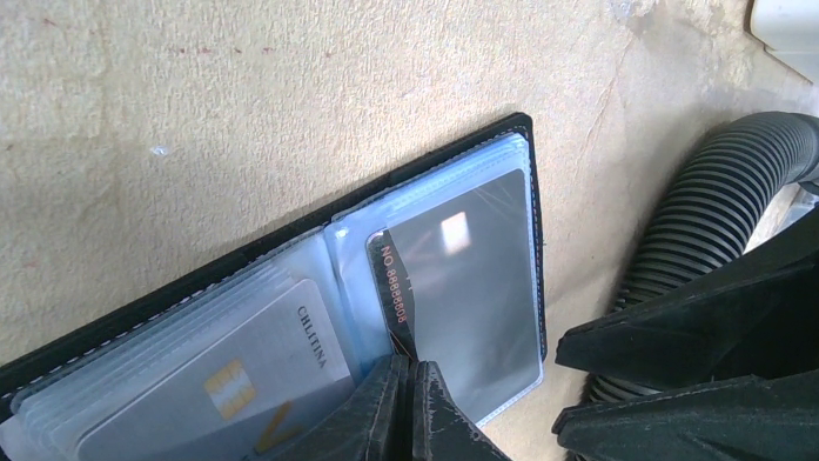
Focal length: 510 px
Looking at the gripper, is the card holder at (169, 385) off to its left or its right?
Left
